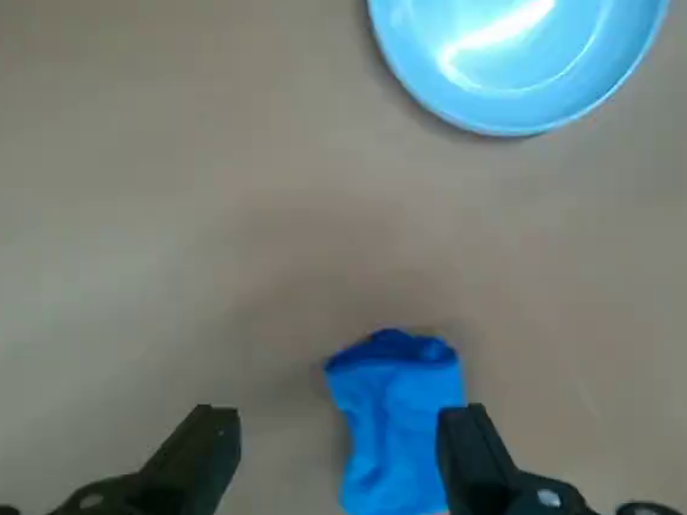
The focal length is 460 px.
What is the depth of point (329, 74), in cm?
33.1
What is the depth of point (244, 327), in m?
0.369
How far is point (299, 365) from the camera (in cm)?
37.7
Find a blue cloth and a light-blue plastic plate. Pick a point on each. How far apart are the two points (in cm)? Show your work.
Blue cloth: at (392, 382), depth ≈ 33.9 cm
Light-blue plastic plate: at (505, 55), depth ≈ 32.4 cm
Gap across the image ≈ 24.7 cm
Depth gap = 33.9 - 32.4 = 1.5 cm
Distance = sqrt(gap across the image^2 + depth gap^2) = sqrt(24.7^2 + 1.5^2) = 24.7 cm
